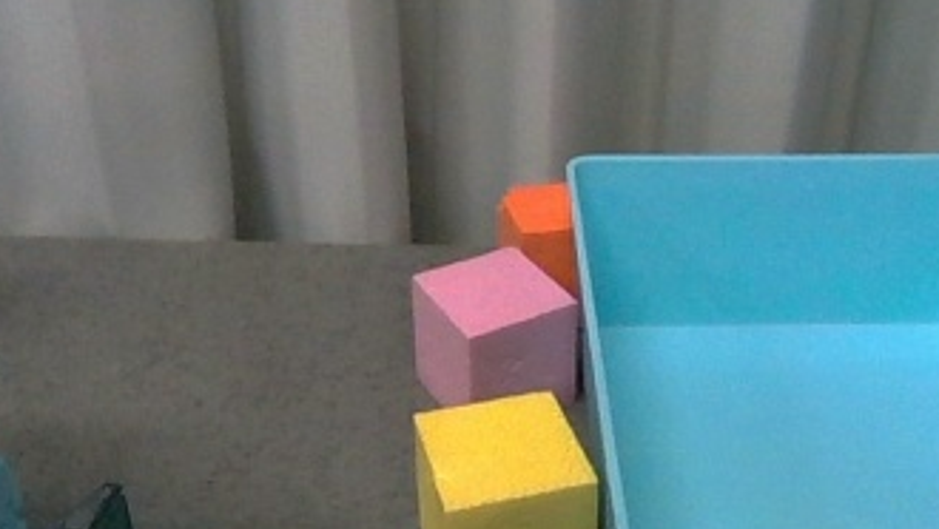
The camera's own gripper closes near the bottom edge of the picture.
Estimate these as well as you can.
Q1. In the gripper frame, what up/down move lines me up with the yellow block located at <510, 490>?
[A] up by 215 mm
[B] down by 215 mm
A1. B

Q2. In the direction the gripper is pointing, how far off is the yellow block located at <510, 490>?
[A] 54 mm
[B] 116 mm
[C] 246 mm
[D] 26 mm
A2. C

